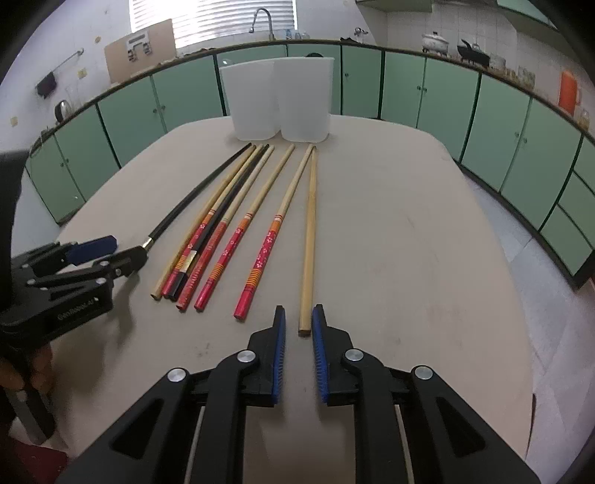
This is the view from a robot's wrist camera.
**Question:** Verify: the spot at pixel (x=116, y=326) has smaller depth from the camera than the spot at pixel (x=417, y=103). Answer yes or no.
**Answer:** Yes.

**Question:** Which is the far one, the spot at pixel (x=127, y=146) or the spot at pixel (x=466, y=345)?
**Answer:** The spot at pixel (x=127, y=146).

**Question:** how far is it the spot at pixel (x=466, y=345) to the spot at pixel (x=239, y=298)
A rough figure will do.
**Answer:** 6 inches.

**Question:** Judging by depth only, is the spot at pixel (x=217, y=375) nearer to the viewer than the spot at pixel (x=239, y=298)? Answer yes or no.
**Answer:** Yes.

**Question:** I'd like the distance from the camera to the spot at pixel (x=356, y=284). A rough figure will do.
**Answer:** 5 inches.

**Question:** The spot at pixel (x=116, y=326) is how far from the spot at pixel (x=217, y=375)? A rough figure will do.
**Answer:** 5 inches.

